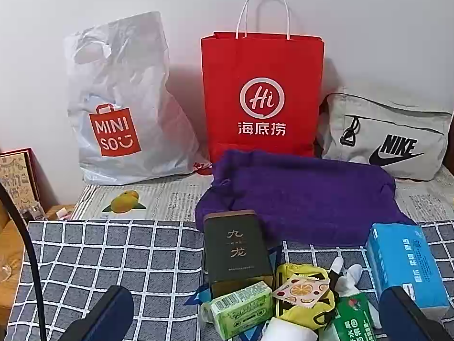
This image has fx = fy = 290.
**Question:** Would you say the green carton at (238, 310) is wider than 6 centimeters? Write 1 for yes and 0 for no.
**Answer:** 1

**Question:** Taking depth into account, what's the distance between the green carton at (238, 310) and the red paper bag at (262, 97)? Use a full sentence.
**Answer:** Between the green carton at (238, 310) and the red paper bag at (262, 97), the distance is 39.2 centimeters.

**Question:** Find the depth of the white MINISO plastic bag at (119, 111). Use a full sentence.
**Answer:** The z-distance from the camera to the white MINISO plastic bag at (119, 111) is 44.2 centimeters.

